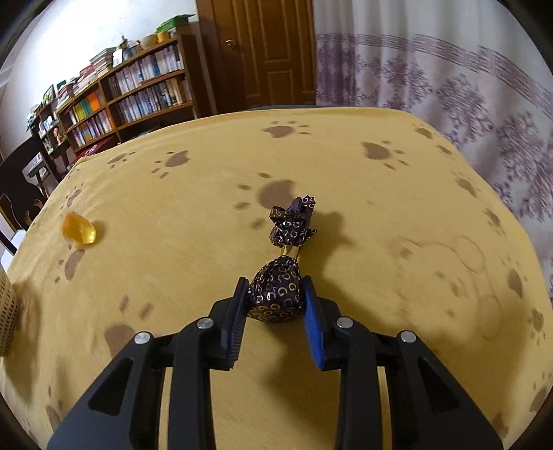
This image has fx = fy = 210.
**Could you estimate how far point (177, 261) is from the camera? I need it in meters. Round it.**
0.15

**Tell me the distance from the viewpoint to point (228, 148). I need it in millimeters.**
259

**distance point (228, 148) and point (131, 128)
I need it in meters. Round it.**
1.86

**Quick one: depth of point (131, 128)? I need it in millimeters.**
1426

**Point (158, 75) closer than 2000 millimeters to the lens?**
yes

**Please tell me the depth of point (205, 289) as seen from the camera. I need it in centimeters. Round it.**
14

